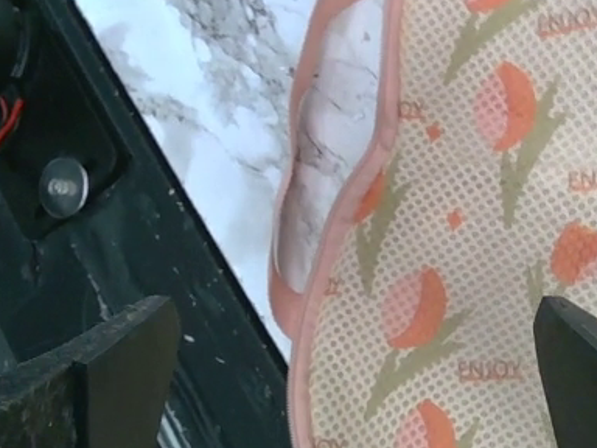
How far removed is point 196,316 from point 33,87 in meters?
0.145

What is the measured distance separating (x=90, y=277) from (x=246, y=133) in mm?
106

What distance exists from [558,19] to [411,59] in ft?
0.165

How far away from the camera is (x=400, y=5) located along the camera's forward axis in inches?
8.99

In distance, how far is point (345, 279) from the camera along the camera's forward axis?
0.750ft

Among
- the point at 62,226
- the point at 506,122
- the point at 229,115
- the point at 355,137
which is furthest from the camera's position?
the point at 62,226

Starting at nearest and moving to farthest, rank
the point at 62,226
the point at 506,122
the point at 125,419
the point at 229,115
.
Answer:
the point at 125,419, the point at 506,122, the point at 229,115, the point at 62,226

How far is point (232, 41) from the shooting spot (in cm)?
30.9

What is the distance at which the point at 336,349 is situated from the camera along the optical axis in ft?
0.761

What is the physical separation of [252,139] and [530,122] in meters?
0.130

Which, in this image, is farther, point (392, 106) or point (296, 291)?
point (296, 291)

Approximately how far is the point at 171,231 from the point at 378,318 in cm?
13.0

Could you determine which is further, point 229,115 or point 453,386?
point 229,115

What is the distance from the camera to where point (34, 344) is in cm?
35.2

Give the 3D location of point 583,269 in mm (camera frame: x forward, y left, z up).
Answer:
(200, -89, -14)

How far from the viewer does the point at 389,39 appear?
0.230 meters

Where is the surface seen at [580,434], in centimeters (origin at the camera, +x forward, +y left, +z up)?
(11.2, -4.9, -3.7)

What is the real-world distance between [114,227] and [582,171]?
220 mm

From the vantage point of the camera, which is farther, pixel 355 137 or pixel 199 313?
pixel 199 313

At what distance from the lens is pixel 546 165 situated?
21.0cm

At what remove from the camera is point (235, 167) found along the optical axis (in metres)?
0.306

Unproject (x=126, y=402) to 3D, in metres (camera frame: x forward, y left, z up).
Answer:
(0.123, 0.030, -0.031)

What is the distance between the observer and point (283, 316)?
0.290 meters
